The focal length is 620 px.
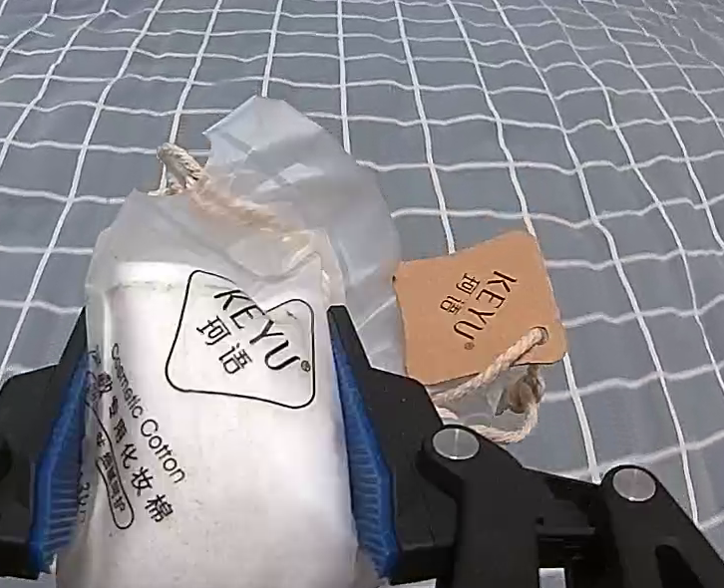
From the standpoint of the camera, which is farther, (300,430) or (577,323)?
(577,323)

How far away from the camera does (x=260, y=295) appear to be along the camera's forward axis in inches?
4.13

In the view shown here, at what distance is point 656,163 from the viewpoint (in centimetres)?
36.6

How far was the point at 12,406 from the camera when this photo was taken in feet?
0.261

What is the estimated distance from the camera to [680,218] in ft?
1.110

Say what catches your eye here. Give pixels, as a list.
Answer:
- brown paper tag (480, 309)

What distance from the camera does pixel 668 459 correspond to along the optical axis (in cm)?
23.9

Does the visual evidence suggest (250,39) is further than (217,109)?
Yes

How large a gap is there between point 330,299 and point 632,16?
0.562 metres

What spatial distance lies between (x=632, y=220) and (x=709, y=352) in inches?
3.61

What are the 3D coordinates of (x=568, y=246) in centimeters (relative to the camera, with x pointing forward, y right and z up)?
(31.5, 11.1, 2.1)

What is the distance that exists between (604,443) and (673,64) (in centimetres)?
36.1

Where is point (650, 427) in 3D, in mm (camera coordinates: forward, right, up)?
(249, 130, -63)

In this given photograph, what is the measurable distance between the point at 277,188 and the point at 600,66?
16.12 inches

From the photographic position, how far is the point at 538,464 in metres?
0.235

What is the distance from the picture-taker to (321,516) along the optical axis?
3.26 inches

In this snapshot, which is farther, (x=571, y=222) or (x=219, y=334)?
(x=571, y=222)

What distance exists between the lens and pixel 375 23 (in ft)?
1.464
